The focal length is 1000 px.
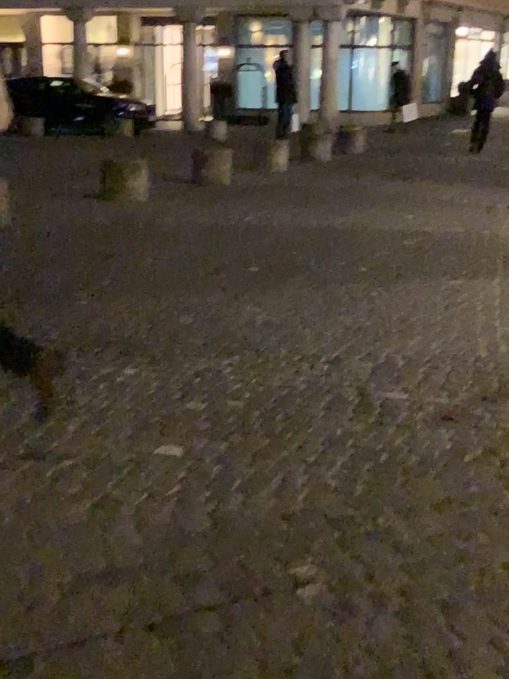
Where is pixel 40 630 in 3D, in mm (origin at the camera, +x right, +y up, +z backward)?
(-505, -684, -2303)

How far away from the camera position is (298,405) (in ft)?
12.9

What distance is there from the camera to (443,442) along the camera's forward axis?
352 centimetres

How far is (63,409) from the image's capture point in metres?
3.86

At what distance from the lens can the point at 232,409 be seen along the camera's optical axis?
12.7 feet

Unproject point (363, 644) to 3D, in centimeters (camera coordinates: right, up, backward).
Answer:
(25, -70, -223)

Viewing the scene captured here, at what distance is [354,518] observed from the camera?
9.53 ft

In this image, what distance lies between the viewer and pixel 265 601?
2.43 metres

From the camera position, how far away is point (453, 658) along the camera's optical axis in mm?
2171

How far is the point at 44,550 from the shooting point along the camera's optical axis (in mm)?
2711

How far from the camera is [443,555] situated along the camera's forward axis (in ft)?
8.75
